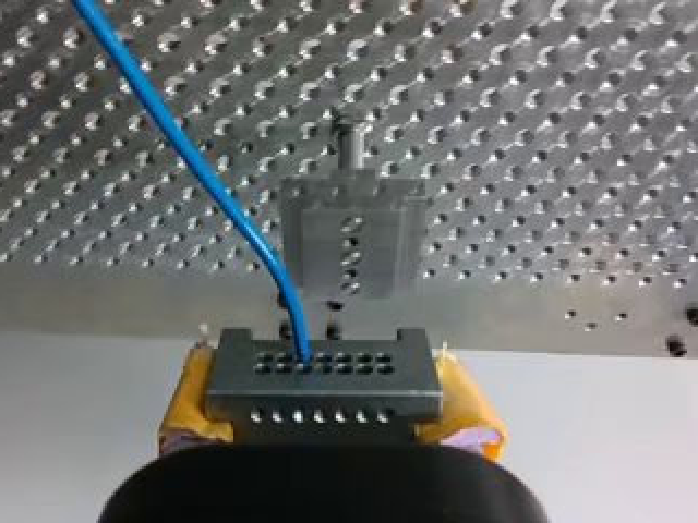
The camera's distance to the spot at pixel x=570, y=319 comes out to 0.40 m.
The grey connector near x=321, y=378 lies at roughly 0.12 m from the camera.
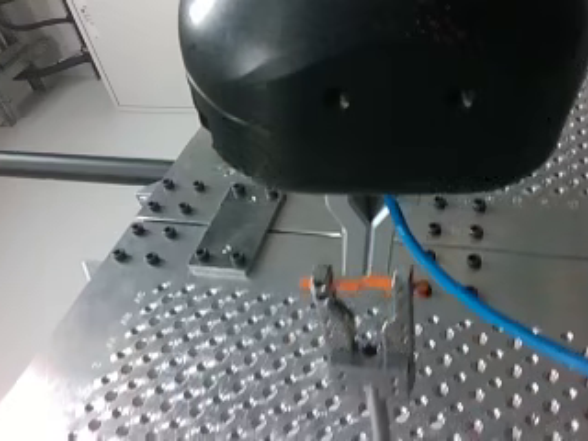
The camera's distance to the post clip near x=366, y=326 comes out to 0.36 m.
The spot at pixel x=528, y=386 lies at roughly 0.31 m from the camera.
